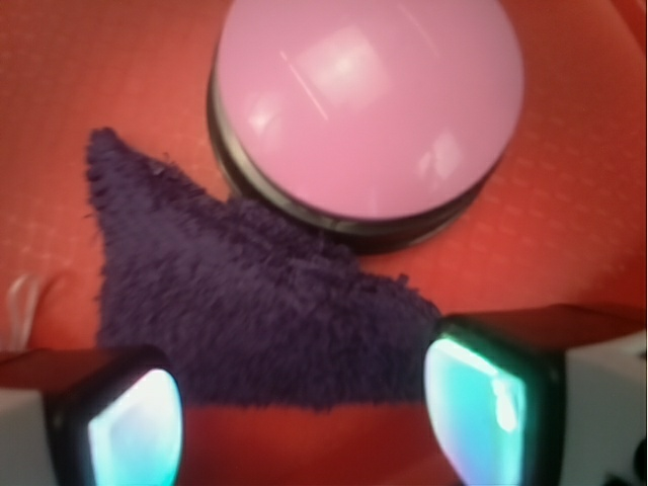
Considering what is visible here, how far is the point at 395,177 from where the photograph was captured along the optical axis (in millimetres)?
74

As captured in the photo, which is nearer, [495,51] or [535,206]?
[495,51]

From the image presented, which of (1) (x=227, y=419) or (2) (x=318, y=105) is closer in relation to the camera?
(2) (x=318, y=105)

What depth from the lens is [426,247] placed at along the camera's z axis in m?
0.107

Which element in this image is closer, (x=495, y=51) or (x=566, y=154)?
(x=495, y=51)

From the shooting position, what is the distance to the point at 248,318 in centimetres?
8.6

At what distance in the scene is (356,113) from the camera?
0.242 ft

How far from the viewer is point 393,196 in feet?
0.243

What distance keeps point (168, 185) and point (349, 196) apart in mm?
55

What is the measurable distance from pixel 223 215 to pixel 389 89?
0.053 m

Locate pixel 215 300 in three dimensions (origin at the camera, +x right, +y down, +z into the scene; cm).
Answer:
(-2.4, 1.4, 8.6)

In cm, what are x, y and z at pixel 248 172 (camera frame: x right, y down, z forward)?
(-1.5, -1.9, 8.4)

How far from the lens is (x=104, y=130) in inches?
3.75

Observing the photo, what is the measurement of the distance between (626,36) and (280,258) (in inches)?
6.52

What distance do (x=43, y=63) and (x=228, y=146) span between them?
3.52 inches

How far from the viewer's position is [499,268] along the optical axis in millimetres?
107

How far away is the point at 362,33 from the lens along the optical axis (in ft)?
0.243

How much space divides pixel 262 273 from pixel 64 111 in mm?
94

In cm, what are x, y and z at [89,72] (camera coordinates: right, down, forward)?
(-7.6, -6.1, 11.0)

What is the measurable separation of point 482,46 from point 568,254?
7.7 cm

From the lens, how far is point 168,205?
0.091 meters
